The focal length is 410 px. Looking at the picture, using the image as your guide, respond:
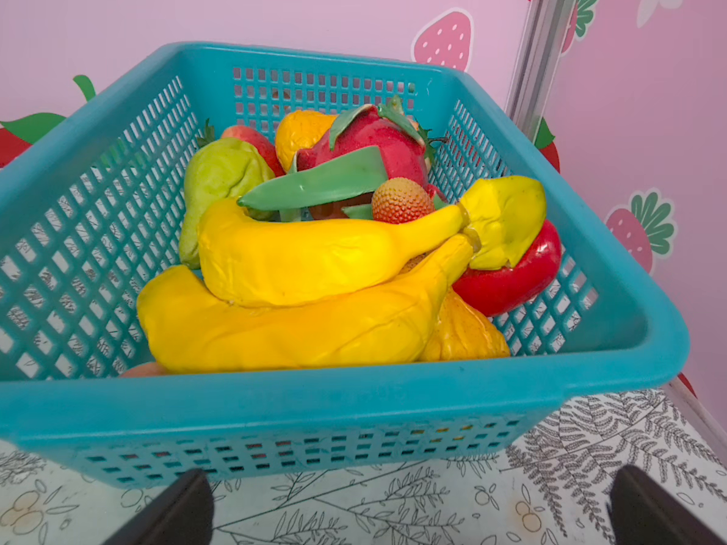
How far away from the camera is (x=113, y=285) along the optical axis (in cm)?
23.2

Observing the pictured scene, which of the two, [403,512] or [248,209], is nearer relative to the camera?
[403,512]

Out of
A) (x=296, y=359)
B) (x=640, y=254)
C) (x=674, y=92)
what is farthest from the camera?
(x=640, y=254)

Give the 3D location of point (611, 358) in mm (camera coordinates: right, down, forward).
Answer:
(80, 26, 125)

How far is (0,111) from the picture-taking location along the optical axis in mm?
415

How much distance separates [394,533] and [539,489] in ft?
0.246

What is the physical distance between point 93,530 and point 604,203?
420mm

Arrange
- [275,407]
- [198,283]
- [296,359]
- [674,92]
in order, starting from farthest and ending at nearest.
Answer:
[674,92] > [198,283] > [296,359] > [275,407]

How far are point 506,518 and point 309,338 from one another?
13.1 cm

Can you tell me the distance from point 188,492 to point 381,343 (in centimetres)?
6.8

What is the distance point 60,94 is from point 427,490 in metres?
0.452

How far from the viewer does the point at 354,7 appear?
1.306 feet

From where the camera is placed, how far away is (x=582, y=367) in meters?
0.122

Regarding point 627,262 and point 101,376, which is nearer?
point 627,262

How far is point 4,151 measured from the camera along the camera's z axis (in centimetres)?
43.5

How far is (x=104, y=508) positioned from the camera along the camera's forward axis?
0.638 ft

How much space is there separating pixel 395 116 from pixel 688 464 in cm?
26.3

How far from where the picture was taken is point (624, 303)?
0.154m

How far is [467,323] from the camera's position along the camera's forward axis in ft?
0.621

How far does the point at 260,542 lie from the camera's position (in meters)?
0.184

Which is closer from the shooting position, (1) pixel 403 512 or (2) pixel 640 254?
(1) pixel 403 512

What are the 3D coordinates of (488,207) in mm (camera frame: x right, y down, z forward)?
(55, -27, 171)

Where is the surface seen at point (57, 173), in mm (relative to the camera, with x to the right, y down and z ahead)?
(-136, -43, 203)
